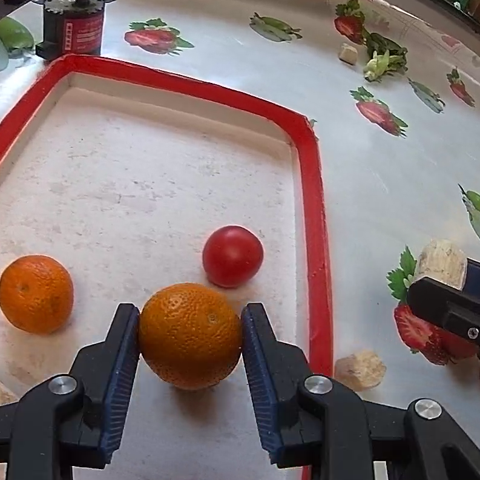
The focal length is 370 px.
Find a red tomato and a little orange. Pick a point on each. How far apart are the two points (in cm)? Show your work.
Red tomato: pixel (232, 253), depth: about 19.0 cm
Little orange: pixel (34, 284), depth: about 15.0 cm
Gap across the image: about 9.0 cm
Depth gap = 19.0 - 15.0 = 4.0 cm
Total distance = sqrt(gap across the image^2 + depth gap^2) = sqrt(9.0^2 + 4.0^2) = 9.8 cm
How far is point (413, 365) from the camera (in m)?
0.198
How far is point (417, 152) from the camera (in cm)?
35.6
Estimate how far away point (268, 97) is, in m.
0.341
